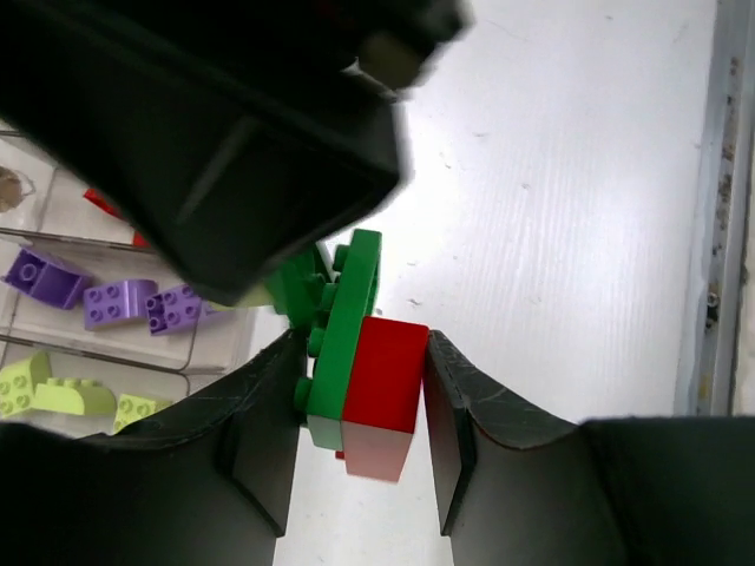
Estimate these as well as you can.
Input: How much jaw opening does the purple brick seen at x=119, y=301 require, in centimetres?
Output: 3.4 cm.
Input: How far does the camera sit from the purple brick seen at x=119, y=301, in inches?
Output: 14.4 in.
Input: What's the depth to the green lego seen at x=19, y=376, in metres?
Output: 0.371 m.
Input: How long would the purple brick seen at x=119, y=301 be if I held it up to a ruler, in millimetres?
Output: 52 mm.
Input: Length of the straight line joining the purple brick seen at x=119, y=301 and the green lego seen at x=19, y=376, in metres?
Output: 0.105 m.
